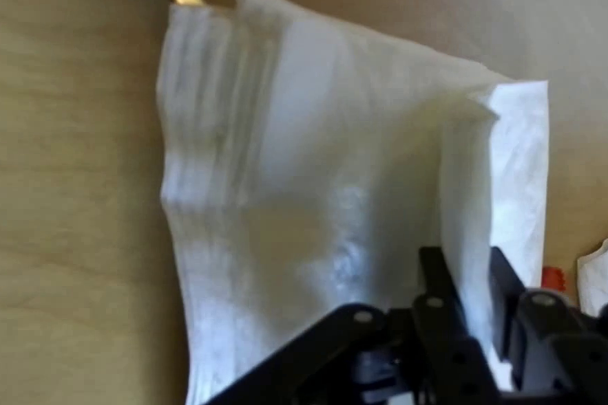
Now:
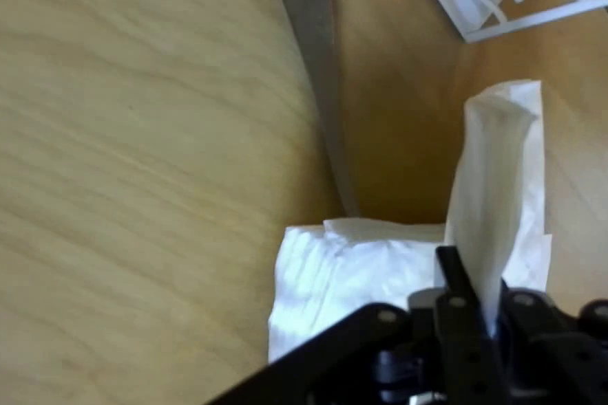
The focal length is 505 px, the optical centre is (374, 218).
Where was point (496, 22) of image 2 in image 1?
out of view
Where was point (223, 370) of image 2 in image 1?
[52, 329]
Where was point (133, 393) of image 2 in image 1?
out of view
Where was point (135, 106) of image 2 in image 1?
out of view
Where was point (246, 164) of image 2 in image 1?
out of view
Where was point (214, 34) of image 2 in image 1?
out of view
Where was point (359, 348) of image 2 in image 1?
on the gripper
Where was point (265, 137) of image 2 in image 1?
out of view
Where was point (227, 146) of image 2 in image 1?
out of view
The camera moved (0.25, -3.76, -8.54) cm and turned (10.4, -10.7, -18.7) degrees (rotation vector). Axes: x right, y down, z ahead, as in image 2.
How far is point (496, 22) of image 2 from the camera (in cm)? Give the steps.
Match in image 1: out of view, so can't triangulate
Estimated depth ≈ 25.1 cm
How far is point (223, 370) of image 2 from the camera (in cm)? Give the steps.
Match in image 1: (52, 329)
Lens distortion: small
Corrected for the turn = (52, 329) rotated by (-10.4, 10.7, 18.7) degrees = (131, 322)
Disparity in x = 131 - 223 = -92 px
Pixels from centre = 131 - 374 = -243 px
Depth = (focal length · move right - pixels from centre · move ahead) / disparity = (505 · 0.25 - (-243) · (-8.54)) / (-92) = (126.25 - 2075.22) / (-92) = -1948.97 / (-92) = 21.2 cm
